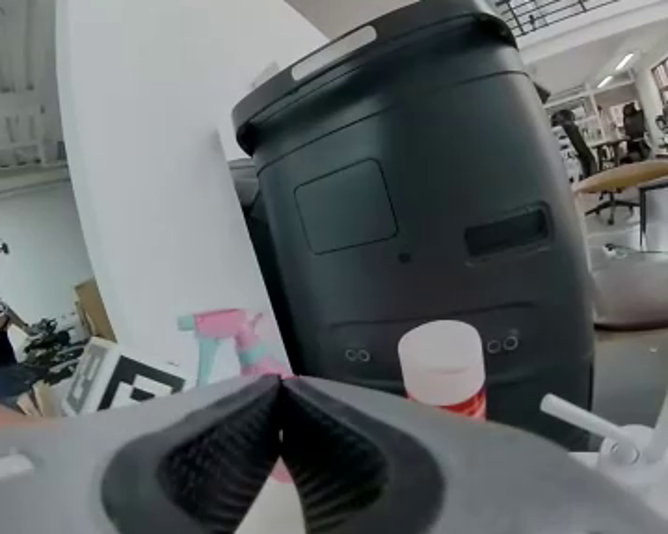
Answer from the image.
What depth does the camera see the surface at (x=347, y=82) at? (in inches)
The distance from the camera to the surface at (x=347, y=82) is 14.4 inches.
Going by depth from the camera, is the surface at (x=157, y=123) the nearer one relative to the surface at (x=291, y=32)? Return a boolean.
true
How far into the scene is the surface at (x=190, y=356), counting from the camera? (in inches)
The photo places the surface at (x=190, y=356) at a depth of 14.9 inches.
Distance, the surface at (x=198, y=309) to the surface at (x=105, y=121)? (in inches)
The surface at (x=198, y=309) and the surface at (x=105, y=121) sit about 12.7 inches from each other.
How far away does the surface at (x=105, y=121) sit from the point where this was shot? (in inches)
The z-distance from the camera to the surface at (x=105, y=121) is 11.4 inches.
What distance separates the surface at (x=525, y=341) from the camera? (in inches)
The surface at (x=525, y=341) has a depth from the camera of 15.5 inches.
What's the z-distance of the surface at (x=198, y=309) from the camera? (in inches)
From the viewpoint of this photo, the surface at (x=198, y=309) is 15.6 inches away.
